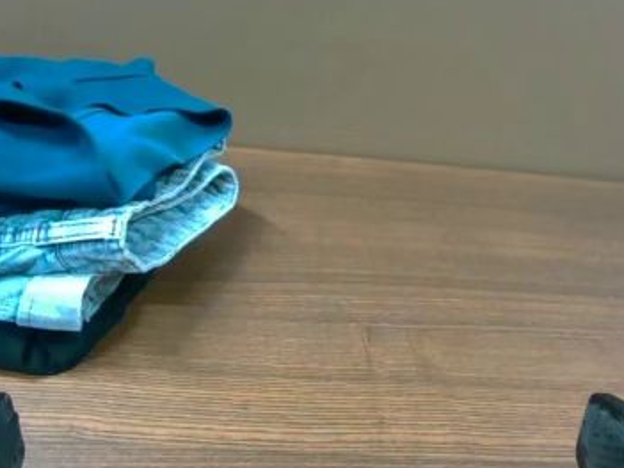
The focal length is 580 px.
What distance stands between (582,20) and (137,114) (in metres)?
0.45

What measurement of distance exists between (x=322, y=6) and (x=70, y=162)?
32.9 cm

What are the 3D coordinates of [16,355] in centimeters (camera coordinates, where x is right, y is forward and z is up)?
(-16.2, 31.4, -6.6)

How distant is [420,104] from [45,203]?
40.9cm

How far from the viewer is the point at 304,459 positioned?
0.969 ft

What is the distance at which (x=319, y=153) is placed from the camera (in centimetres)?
62.7

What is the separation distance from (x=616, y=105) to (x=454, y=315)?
0.36m

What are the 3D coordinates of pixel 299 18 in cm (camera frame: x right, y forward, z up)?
(-1.2, 55.0, 20.7)

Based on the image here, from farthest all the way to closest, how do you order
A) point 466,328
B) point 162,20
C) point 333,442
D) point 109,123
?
point 162,20 → point 466,328 → point 109,123 → point 333,442

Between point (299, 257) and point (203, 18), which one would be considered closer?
point (299, 257)

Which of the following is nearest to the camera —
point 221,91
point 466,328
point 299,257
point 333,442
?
point 333,442

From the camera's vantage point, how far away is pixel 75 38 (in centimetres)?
55.0

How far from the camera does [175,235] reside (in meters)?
0.36

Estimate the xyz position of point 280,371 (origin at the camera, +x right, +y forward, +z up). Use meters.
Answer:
(-0.019, 0.347, -0.082)

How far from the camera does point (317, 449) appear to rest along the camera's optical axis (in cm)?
30.3

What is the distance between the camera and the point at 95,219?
0.30 m

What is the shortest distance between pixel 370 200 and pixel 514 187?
0.17 m

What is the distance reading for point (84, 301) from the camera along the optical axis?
312mm

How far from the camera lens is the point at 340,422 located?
0.32 meters

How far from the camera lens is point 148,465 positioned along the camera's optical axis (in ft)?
0.92

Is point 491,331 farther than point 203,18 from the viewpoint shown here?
No

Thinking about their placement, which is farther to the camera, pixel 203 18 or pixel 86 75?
pixel 203 18

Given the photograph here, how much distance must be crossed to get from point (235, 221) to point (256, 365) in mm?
168
